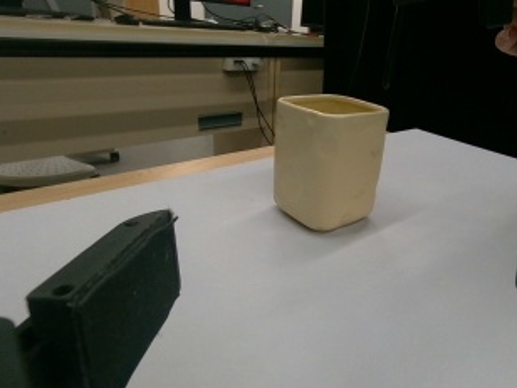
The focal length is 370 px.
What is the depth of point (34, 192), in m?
0.406
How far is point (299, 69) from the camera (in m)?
1.684
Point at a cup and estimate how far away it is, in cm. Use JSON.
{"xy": [331, 160], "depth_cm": 29.7}
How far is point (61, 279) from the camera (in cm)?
6.0
